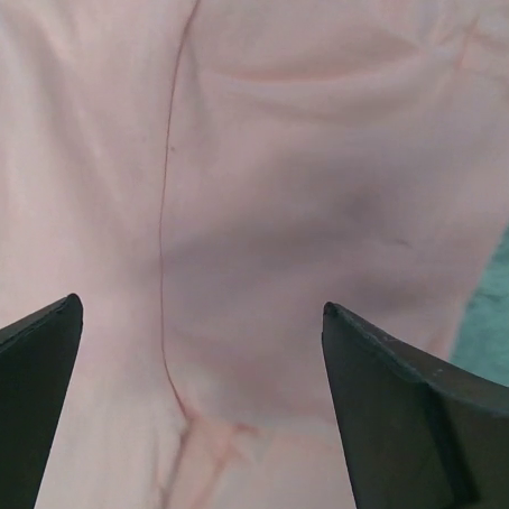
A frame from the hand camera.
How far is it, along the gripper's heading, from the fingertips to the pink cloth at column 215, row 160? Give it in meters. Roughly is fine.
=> Approximately 0.09 meters.
